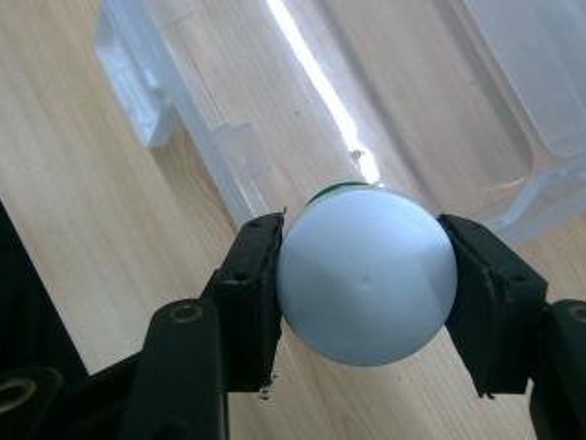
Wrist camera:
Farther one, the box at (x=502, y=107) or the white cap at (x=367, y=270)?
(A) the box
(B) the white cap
A
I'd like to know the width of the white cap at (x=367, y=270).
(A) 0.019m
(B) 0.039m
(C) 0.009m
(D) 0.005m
B
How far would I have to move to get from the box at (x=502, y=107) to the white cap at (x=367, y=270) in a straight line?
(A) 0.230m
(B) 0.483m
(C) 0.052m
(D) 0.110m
A
